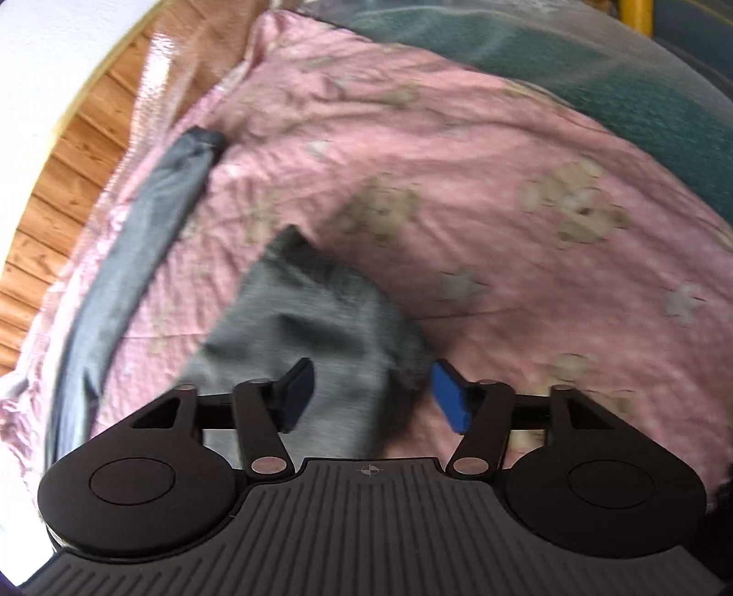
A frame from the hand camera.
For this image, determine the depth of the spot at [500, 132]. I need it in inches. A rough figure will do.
About 8 inches
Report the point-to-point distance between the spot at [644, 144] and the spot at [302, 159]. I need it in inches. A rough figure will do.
About 11 inches
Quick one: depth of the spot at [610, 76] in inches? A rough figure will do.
About 8 inches
